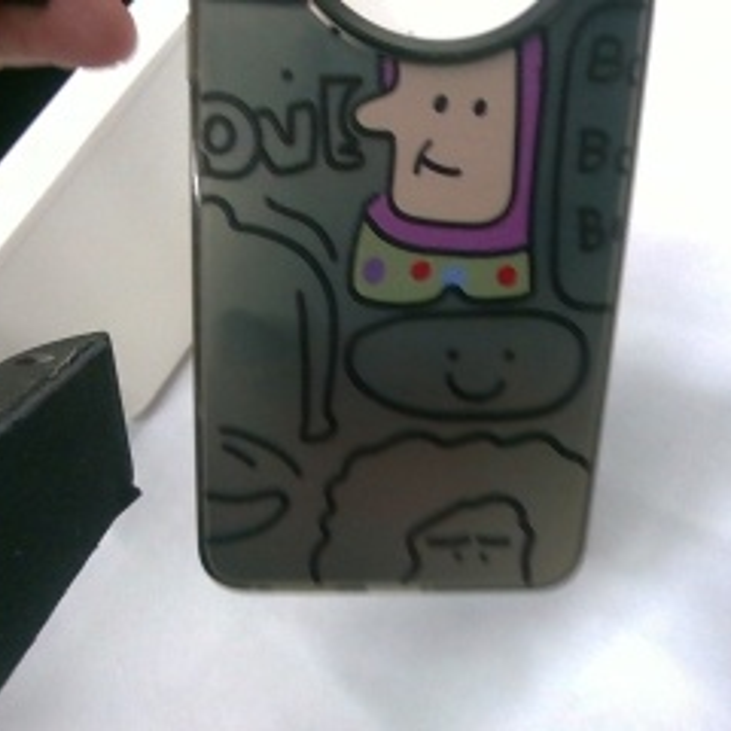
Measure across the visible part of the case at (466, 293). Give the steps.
Actual span ≈ 7.6 cm
Edges: (196, 293), (616, 293)
Span in the image = 616 − 196 = 420 px
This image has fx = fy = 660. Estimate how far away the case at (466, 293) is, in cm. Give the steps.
Distance from the camera = focal length × actual span ÷ span in the image = 660 × 7.6 ÷ 420 = 11.9 cm
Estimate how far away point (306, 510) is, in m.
0.126
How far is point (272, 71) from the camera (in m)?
0.108
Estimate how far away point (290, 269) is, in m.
0.115
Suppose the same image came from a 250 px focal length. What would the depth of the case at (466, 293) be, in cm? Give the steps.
Distance from the camera = focal length × actual span ÷ span in the image = 250 × 7.6 ÷ 420 = 4.5 cm
